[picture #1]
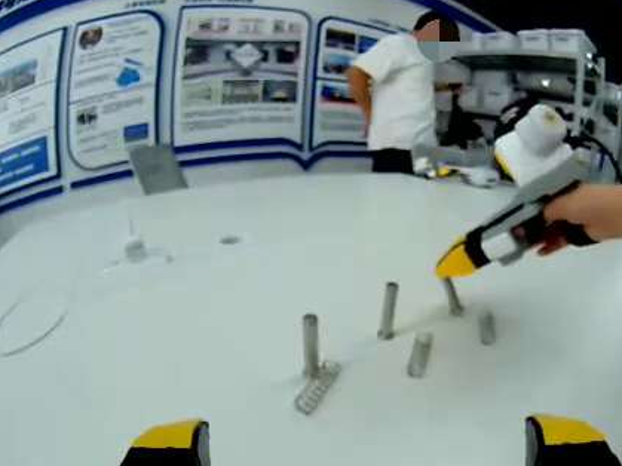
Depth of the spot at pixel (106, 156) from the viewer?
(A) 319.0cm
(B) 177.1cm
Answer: (B)
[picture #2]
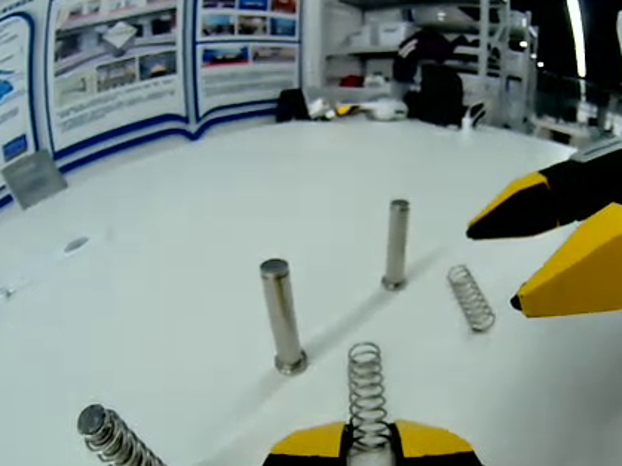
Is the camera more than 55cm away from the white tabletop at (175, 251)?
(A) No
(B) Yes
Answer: (A)
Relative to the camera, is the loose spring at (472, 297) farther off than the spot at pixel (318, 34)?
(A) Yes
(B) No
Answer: (B)
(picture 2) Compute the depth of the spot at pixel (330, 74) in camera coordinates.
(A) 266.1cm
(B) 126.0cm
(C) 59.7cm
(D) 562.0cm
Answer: (A)
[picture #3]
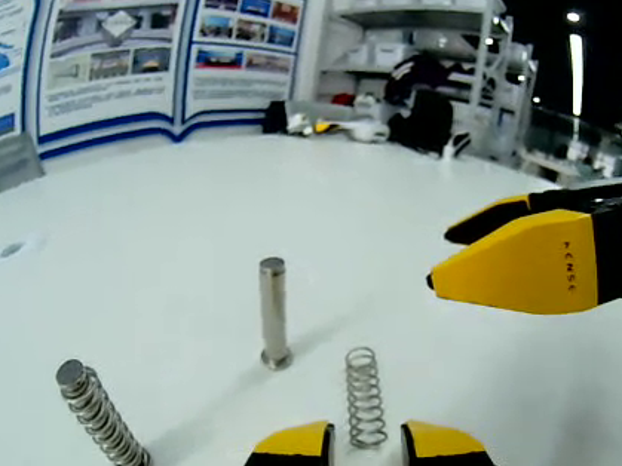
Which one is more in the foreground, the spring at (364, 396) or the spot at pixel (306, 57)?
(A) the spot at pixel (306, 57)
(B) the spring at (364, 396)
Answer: (B)
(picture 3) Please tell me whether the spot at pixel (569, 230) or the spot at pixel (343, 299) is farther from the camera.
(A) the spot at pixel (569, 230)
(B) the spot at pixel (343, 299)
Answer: (B)
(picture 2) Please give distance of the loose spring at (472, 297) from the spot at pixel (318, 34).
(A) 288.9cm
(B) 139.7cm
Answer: (A)
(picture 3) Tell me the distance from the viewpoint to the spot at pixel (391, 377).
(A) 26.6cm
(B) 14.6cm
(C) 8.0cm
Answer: (B)
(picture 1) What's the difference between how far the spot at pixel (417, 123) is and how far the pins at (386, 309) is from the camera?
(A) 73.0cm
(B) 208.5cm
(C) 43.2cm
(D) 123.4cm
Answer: (D)
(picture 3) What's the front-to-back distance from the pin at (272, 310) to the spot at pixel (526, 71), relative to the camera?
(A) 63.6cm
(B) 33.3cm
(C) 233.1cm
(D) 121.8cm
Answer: (C)
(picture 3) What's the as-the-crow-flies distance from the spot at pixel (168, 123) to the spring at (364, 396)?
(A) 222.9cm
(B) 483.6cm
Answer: (A)
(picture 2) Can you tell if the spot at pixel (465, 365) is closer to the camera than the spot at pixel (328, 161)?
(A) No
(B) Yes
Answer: (B)
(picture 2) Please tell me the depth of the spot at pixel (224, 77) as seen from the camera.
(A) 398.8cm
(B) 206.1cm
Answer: (B)
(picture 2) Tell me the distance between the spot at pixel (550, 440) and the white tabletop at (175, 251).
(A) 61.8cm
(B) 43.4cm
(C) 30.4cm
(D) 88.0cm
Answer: (C)
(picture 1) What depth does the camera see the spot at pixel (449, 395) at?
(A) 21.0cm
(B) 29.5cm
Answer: (A)
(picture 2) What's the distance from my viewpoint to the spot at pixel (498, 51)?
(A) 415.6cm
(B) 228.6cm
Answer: (B)
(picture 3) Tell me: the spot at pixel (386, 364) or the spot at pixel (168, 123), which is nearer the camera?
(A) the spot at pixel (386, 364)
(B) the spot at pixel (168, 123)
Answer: (A)
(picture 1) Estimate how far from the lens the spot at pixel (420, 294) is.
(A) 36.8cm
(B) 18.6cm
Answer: (A)
